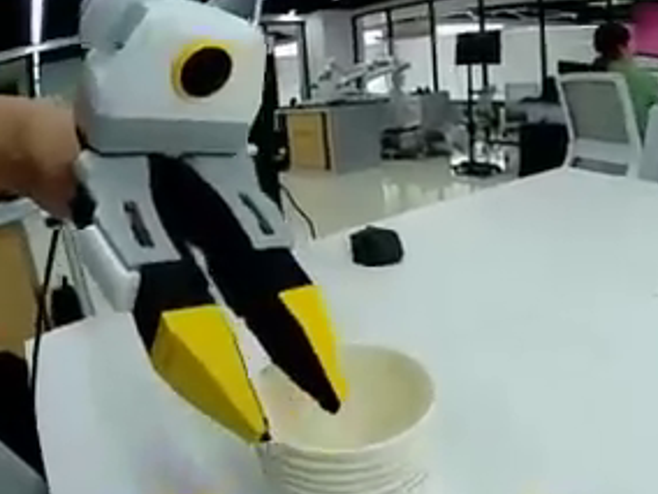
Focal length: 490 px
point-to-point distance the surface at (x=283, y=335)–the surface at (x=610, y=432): 9.7 inches
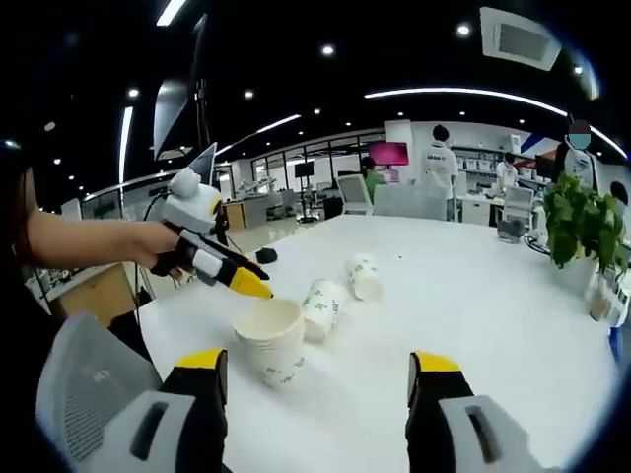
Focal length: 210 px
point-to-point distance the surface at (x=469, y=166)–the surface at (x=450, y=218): 101.7 inches
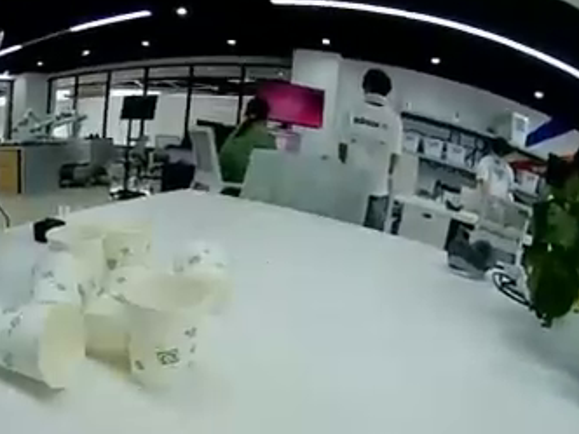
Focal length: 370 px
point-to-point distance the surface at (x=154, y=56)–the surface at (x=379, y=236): 208.2 inches
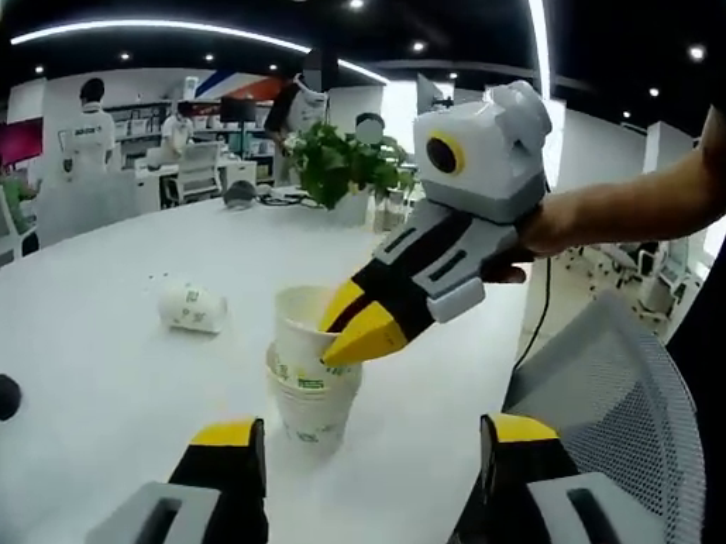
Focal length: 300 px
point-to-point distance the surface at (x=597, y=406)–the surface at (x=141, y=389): 19.3 inches
